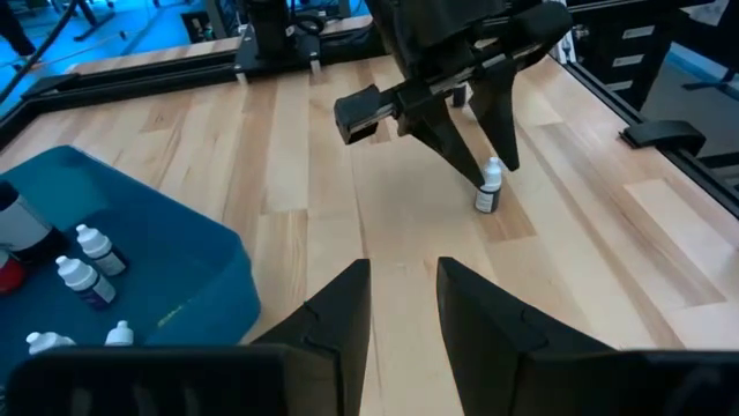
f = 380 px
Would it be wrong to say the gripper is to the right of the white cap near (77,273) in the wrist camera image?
no
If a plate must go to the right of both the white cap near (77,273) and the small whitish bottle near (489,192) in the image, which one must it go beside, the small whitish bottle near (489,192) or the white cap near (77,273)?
the small whitish bottle
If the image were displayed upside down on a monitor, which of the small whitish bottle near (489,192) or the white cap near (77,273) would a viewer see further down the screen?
the small whitish bottle
